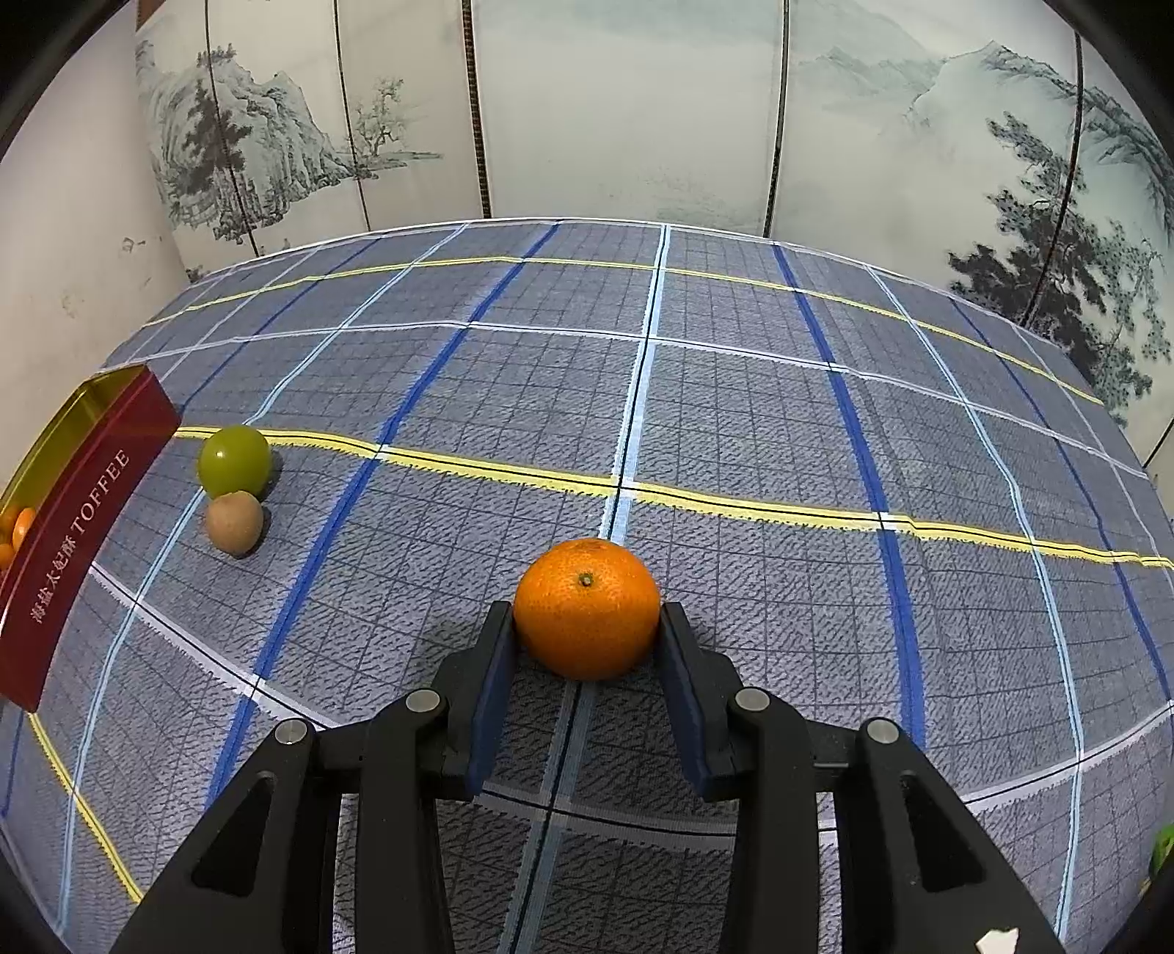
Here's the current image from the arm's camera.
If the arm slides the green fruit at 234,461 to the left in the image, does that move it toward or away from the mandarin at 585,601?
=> Away from.
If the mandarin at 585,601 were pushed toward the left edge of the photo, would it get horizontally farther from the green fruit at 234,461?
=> No.
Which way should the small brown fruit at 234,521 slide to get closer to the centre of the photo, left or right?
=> Right.
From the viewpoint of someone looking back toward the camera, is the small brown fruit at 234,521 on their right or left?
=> Right.
